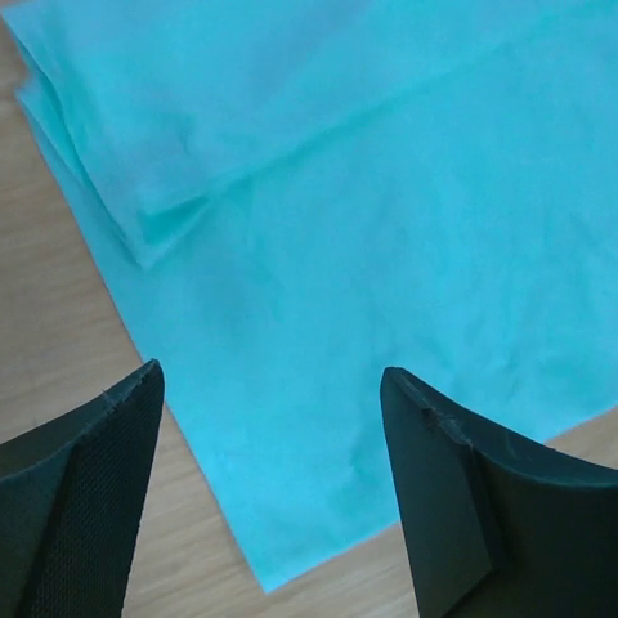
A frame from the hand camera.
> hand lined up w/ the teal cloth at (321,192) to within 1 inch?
no
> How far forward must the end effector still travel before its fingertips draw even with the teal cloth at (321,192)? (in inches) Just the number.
5.7
